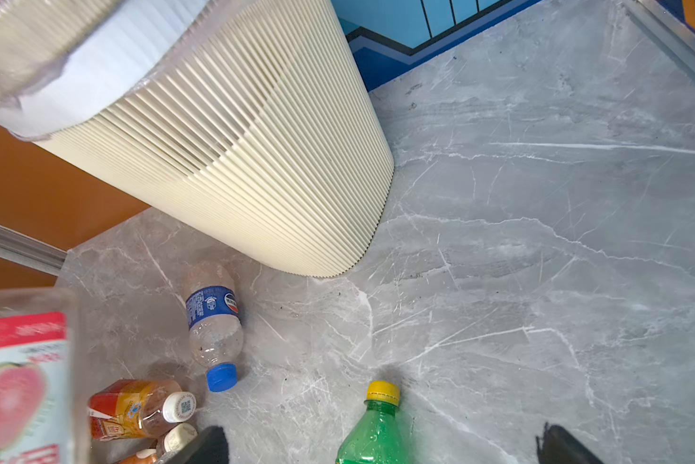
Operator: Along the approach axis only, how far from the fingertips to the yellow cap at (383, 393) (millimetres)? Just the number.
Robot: 140
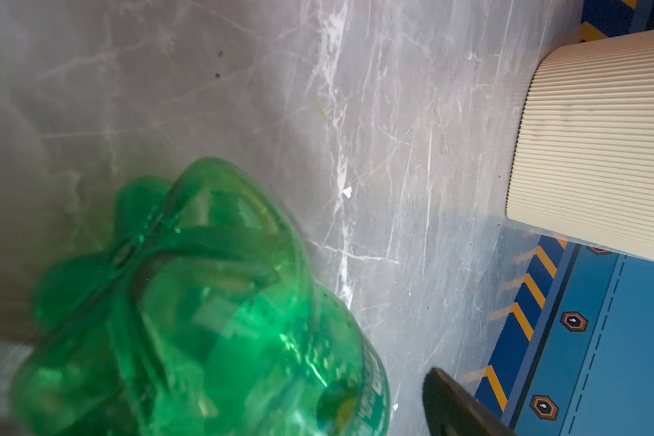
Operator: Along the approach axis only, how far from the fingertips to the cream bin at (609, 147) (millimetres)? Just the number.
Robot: 227
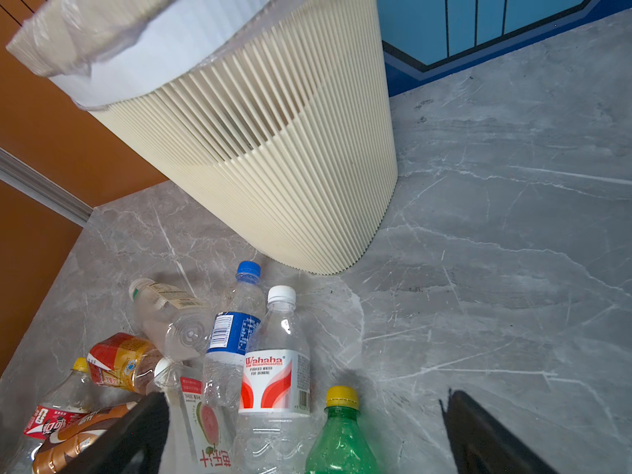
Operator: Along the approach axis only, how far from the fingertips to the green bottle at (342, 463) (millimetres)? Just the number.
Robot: 59
